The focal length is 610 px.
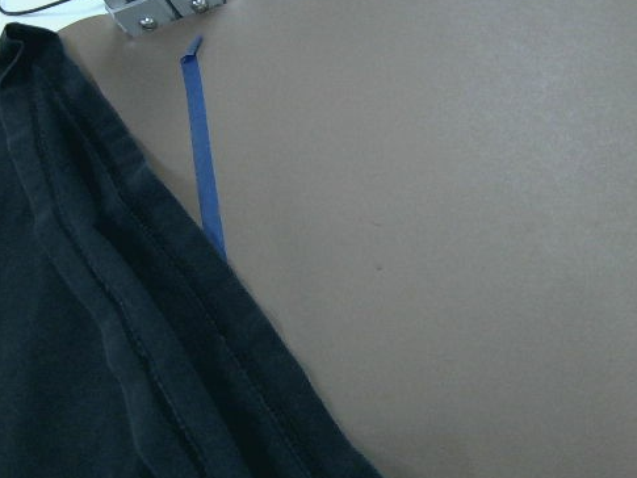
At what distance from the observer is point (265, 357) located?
0.269 metres

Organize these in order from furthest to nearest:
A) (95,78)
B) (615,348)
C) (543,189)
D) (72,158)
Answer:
(95,78)
(72,158)
(543,189)
(615,348)

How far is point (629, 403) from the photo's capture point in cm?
22.2

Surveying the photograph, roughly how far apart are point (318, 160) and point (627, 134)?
5.65 inches

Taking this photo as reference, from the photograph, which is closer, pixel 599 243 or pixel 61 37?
pixel 599 243

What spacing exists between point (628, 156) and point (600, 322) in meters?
0.076

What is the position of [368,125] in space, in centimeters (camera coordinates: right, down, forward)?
(2.5, -5.7, 30.2)

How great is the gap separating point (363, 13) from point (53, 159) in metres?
0.190

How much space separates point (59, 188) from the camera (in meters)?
0.337

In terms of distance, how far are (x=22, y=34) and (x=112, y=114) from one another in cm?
8.8

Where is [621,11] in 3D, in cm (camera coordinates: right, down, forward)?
(14.9, -11.2, 28.5)

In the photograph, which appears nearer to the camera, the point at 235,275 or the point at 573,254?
the point at 573,254

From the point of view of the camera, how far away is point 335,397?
25.7cm

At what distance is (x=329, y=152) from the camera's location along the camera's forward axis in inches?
11.90

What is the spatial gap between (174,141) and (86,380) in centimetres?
12.9

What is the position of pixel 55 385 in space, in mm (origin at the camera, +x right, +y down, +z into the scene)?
(-122, 68, 295)

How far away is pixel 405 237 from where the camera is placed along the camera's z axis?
274 millimetres

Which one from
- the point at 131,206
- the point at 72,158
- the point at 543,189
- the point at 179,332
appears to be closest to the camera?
the point at 543,189

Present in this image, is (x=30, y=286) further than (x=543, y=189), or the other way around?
(x=30, y=286)

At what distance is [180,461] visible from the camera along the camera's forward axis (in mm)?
258

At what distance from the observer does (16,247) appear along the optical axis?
13.11 inches

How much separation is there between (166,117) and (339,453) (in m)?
0.204

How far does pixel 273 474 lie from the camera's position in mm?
247
